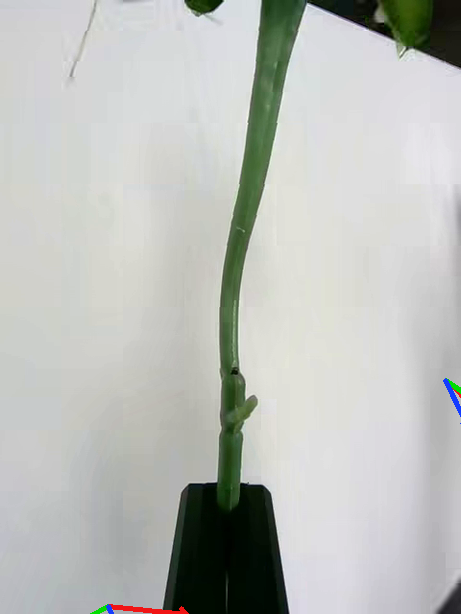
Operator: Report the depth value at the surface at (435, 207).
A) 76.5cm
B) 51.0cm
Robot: B) 51.0cm
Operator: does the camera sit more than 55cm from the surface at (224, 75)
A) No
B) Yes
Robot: A) No
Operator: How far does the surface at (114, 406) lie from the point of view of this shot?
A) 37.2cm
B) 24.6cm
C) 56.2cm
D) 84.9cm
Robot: B) 24.6cm
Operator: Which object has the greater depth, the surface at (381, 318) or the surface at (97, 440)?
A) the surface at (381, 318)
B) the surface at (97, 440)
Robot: A) the surface at (381, 318)
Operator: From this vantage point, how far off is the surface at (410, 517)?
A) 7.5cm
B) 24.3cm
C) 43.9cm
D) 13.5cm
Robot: C) 43.9cm
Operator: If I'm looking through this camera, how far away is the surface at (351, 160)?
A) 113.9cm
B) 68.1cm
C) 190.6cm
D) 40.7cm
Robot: D) 40.7cm
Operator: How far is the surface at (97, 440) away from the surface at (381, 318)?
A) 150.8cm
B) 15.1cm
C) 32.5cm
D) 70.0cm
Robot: C) 32.5cm
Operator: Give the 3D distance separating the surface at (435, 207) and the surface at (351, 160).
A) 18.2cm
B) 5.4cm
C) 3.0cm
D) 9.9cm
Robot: A) 18.2cm
